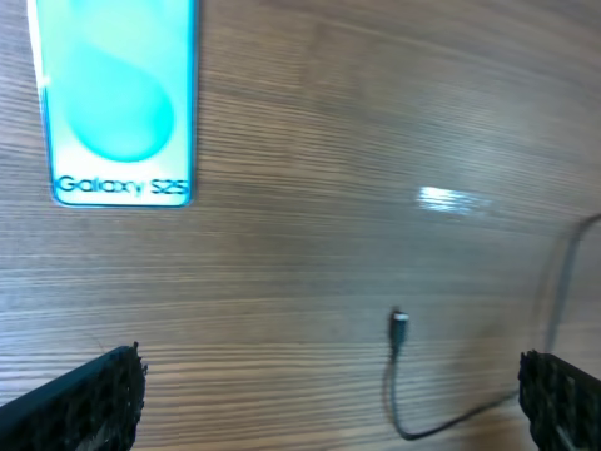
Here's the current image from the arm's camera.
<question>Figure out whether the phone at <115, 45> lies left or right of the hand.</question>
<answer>Left</answer>
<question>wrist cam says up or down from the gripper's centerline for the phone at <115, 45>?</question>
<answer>Up</answer>
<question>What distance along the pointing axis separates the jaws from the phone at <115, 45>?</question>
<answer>14.5 centimeters</answer>
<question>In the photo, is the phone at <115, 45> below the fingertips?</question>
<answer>No</answer>
